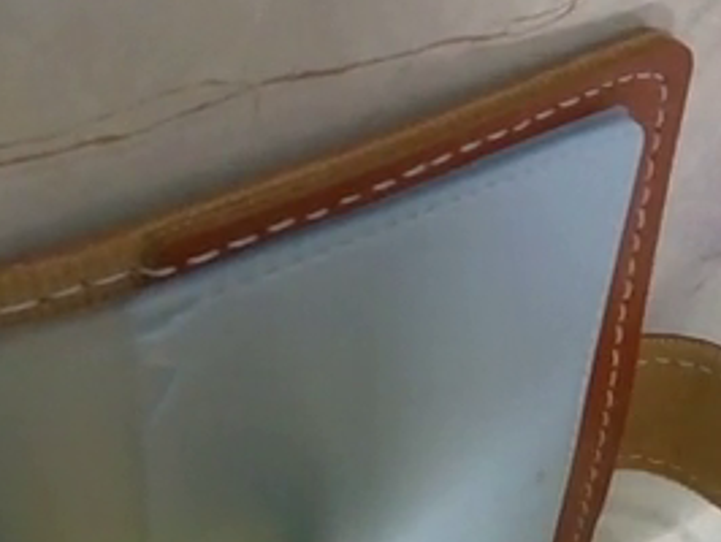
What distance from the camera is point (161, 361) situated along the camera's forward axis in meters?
0.077

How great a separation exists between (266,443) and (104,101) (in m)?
0.034

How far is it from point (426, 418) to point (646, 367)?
3.9cm

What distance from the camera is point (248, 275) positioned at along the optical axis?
3.07 inches

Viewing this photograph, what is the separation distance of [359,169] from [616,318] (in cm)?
4.7

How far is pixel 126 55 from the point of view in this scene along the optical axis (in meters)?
0.065

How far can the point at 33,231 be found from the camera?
68mm

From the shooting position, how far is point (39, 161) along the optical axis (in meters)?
0.065

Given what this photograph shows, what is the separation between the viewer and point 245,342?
81mm

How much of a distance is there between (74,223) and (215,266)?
0.011 metres

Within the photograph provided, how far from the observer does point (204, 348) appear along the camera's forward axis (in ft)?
0.257

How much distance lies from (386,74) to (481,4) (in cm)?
1.0

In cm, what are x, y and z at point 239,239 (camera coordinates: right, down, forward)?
(-0.9, -0.2, 7.7)

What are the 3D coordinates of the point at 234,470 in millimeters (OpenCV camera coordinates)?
(-10, 16, 87)

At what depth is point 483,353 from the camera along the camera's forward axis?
0.337 ft

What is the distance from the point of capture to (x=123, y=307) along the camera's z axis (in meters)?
0.072

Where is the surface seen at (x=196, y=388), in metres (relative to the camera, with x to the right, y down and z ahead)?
(-0.012, 0.009, 0.080)
